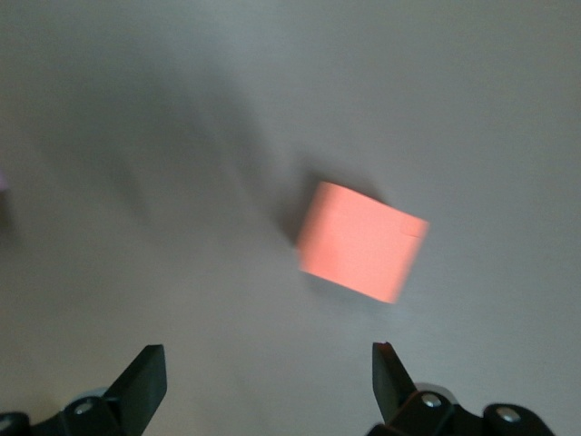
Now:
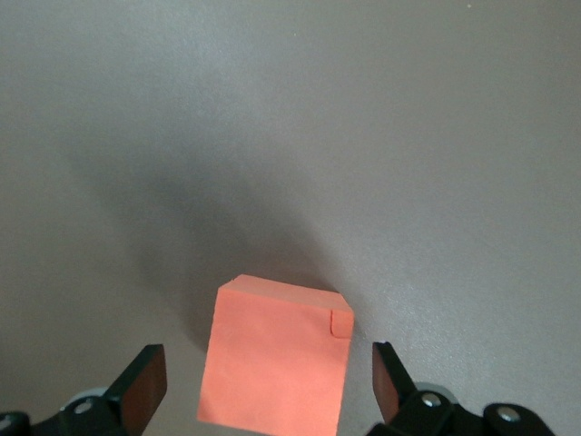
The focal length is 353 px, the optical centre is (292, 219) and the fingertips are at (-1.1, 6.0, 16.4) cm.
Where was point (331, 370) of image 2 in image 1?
[399, 253]
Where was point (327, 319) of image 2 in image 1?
[399, 223]
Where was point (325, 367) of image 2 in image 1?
[394, 250]
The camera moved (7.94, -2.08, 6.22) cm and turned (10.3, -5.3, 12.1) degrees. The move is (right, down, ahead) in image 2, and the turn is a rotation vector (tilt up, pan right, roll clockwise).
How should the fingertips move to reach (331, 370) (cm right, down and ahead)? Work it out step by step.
Same point in image 1: (399, 253)
Lens distortion: small
With the camera's turn undone = (399, 253) rotated by (-10.3, 5.3, -12.1) degrees = (451, 292)
Parallax in x = 451 − 331 = 120 px
Pixels from centre = 451 − 292 = 159 px
Depth = (focal length × move right − pixels from centre × move ahead) / parallax = (353 × 7.94 − 159 × 6.22) / 120 = (2802.82 − 988.98) / 120 = 1813.84 / 120 = 15.1 cm
Right of the camera = (x − centre x) × depth / focal length = (331 − 292) × 15.1 / 353 = 1.7 cm
Down from the camera = (y − centre y) × depth / focal length = (370 − 219) × 15.1 / 353 = 6.5 cm
From the fingertips = (right, down, depth) − fingertips = (1.7, 6.5, 15.1) − (-1.1, 6.0, 16.4) = (2.8, 0.5, -1.3) cm
Would the fingertips close on that exact spot? maybe
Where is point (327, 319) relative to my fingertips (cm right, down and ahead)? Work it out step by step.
Same point in image 1: (399, 223)
Lens distortion: small
With the camera's turn undone = (399, 223) rotated by (-10.3, 5.3, -12.1) degrees = (442, 261)
Parallax in x = 442 − 327 = 115 px
Pixels from centre = 442 − 292 = 150 px
Depth = (focal length × move right − pixels from centre × move ahead) / parallax = (353 × 7.94 − 150 × 6.22) / 115 = (2802.82 − 933) / 115 = 1869.82 / 115 = 16.3 cm
Right of the camera = (x − centre x) × depth / focal length = (327 − 292) × 16.3 / 353 = 1.6 cm
Down from the camera = (y − centre y) × depth / focal length = (319 − 219) × 16.3 / 353 = 4.6 cm
From the fingertips = (right, down, depth) − fingertips = (1.6, 4.6, 16.3) − (-1.1, 6.0, 16.4) = (2.7, -1.4, -0.1) cm
Would the fingertips close on that exact spot? maybe
